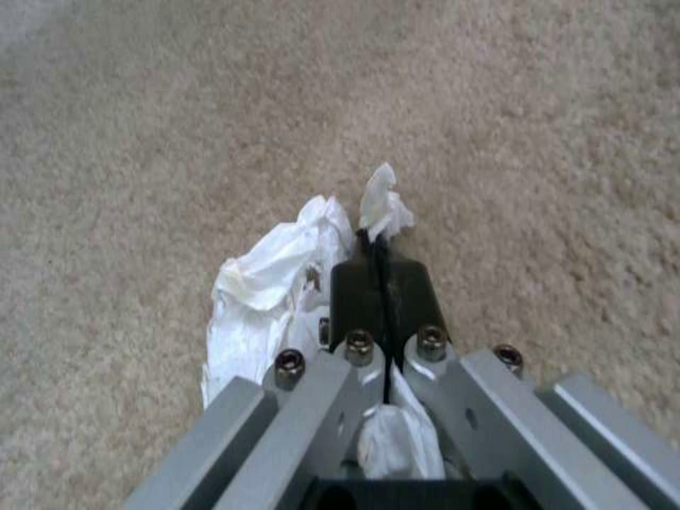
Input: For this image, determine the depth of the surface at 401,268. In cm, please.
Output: 11.2
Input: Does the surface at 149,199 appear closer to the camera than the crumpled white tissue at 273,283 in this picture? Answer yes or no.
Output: No.
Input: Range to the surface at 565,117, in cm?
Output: 12.7
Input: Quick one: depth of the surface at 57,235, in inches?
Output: 6.2
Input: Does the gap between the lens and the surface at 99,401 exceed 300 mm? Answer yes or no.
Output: No.
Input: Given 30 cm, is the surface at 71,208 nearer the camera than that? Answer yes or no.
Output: Yes.
